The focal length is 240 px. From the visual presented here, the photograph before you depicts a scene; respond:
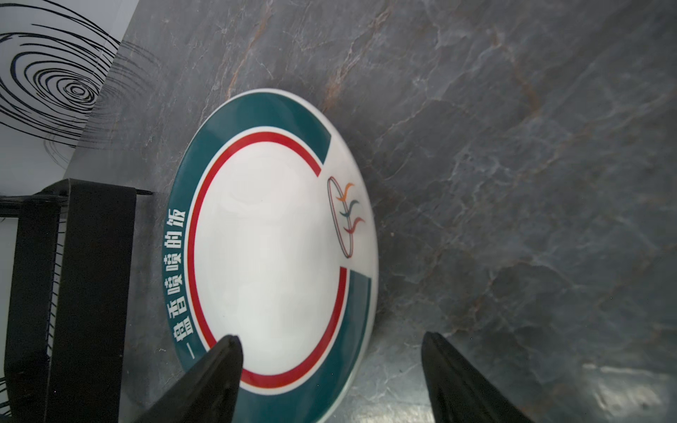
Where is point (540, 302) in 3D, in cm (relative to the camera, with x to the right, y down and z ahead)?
(7.8, 3.2, 8.8)

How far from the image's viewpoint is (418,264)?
112 mm

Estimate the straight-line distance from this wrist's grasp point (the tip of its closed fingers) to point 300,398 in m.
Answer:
0.054

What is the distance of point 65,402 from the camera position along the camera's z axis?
0.205m

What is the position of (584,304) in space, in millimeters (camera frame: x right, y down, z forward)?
(87, 30, 81)

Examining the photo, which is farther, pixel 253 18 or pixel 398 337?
pixel 253 18

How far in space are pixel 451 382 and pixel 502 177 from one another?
0.243 feet

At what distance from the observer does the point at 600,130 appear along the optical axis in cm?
8.2

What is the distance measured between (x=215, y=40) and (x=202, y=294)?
8.60 inches

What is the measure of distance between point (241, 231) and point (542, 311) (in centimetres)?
16.9

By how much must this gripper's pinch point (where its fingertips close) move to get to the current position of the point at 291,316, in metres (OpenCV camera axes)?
(-0.023, 0.009, 0.048)

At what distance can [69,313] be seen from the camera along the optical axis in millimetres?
210

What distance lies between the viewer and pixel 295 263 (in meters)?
0.144

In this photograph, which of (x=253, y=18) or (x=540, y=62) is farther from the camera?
(x=253, y=18)

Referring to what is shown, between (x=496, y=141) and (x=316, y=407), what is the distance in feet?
0.456

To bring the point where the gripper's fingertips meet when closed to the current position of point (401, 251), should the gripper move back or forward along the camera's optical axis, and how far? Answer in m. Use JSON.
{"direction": "forward", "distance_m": 0.023}

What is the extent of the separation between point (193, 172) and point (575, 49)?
0.761 feet

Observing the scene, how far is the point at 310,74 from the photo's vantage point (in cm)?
15.7

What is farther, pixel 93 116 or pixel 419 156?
pixel 93 116

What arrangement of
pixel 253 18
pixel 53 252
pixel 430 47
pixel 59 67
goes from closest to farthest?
pixel 430 47 < pixel 253 18 < pixel 59 67 < pixel 53 252

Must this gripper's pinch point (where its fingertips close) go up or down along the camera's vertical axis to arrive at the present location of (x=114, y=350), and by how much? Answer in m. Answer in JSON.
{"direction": "down", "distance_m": 0.079}

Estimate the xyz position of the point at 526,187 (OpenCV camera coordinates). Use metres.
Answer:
(0.076, -0.009, 0.092)

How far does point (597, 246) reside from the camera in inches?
3.18

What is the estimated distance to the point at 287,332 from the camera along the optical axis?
143 mm

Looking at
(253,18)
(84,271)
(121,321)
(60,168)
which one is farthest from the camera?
(60,168)

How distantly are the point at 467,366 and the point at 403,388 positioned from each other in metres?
0.055

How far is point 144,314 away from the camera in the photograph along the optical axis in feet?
0.901
